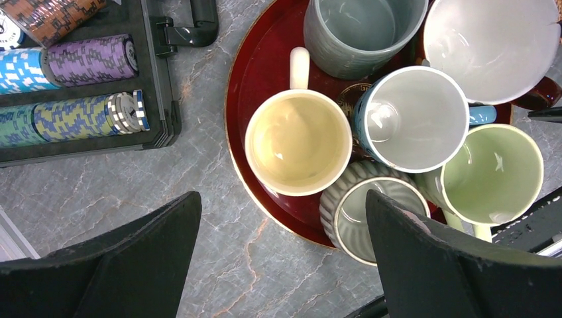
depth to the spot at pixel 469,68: 28.2 cm
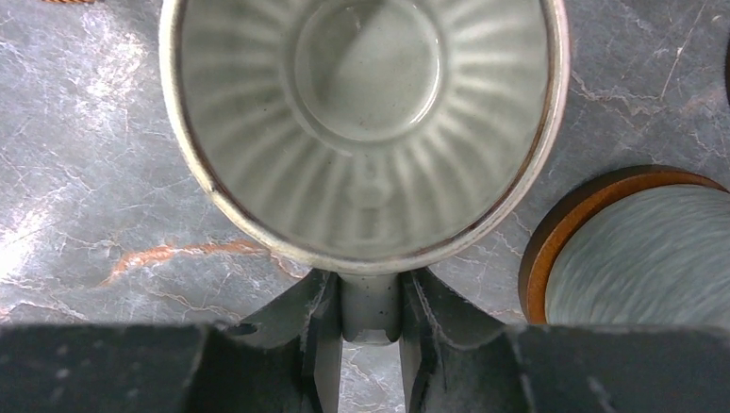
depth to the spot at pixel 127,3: 15.4 cm
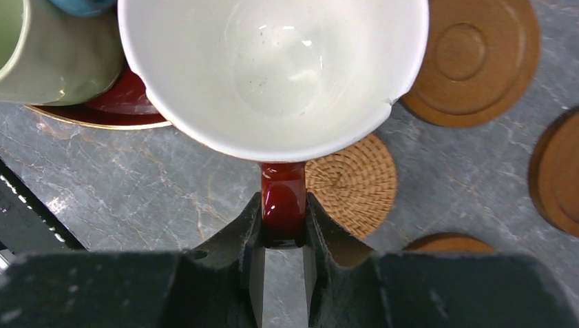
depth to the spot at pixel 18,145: 22.9 cm
